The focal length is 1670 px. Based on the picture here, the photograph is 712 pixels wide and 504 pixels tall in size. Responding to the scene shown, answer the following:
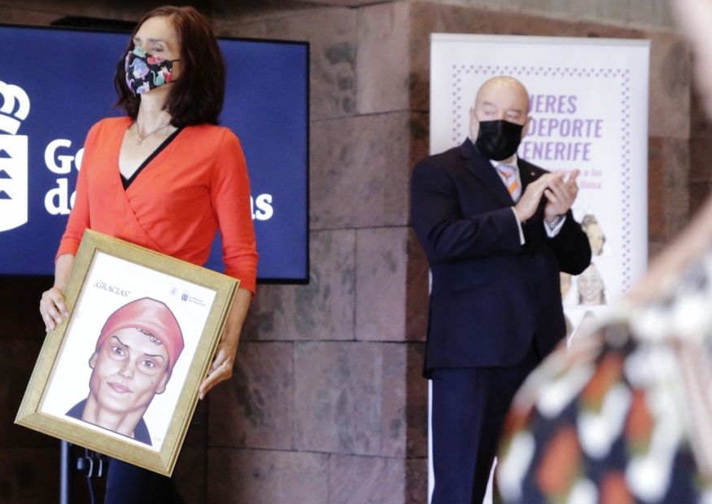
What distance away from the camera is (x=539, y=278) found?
14.8ft

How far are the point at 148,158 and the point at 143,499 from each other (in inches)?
27.2

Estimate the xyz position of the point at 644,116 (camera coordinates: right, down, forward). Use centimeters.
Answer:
(109, -51, 638)

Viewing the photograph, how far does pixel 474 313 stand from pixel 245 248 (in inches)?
45.8

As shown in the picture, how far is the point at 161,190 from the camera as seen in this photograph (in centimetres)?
335

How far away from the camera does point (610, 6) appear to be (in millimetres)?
7442

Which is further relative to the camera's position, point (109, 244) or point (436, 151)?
point (436, 151)

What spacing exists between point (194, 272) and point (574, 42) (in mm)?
3375

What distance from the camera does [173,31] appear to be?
344 cm

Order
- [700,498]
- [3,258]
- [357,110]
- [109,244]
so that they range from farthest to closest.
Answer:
[357,110], [3,258], [109,244], [700,498]

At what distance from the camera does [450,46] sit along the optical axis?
6.12 m

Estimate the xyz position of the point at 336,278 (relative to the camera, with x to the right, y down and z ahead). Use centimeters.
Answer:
(-8, 11, 709)

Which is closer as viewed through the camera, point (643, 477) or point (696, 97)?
point (643, 477)

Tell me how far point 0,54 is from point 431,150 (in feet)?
5.39

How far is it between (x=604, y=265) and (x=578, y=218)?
0.21 m

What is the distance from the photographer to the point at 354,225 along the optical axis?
23.0 ft

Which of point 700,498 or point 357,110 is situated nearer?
point 700,498

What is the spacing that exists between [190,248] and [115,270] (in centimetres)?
20

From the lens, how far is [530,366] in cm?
448

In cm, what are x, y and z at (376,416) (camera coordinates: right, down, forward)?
(8, 68, 691)

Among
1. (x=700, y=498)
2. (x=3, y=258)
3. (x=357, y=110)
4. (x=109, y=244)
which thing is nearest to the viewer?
(x=700, y=498)

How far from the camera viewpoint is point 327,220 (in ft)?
23.4

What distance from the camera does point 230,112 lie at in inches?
243
